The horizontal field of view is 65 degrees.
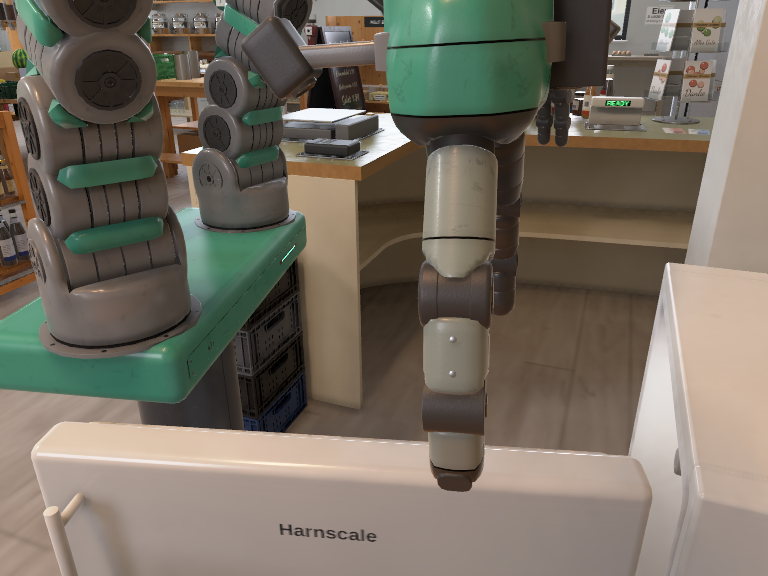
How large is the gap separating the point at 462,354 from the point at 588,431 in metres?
1.906

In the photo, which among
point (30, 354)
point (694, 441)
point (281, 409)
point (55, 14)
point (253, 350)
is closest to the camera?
point (55, 14)

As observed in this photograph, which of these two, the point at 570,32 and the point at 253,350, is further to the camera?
the point at 253,350

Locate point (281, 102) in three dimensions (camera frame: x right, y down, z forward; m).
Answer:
(-0.178, -0.322, 1.038)

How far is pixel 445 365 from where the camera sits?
17.5 cm

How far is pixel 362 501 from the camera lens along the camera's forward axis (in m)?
0.519

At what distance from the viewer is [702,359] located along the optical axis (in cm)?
66.7

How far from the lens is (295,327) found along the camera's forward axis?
189.0cm

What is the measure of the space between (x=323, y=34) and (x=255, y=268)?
483.8cm

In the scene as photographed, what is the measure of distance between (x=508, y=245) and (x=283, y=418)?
1724 mm

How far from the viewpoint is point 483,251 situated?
0.174 m

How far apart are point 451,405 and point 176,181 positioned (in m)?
5.297

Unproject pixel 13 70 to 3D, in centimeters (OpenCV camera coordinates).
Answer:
(-337.2, -198.0, 544.2)

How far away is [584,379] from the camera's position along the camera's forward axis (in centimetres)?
219.8

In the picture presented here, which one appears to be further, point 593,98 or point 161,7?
point 161,7

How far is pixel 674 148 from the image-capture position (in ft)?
6.808

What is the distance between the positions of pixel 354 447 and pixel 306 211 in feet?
4.410

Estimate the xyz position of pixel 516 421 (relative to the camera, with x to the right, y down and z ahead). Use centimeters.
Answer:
(43.6, 43.9, 196.7)

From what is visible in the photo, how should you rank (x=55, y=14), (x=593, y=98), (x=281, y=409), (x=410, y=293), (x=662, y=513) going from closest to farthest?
(x=55, y=14), (x=662, y=513), (x=281, y=409), (x=593, y=98), (x=410, y=293)

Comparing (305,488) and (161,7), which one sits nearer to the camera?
(305,488)

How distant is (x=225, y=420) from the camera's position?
1011 mm

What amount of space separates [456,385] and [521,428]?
185.7 centimetres

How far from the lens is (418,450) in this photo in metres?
0.532
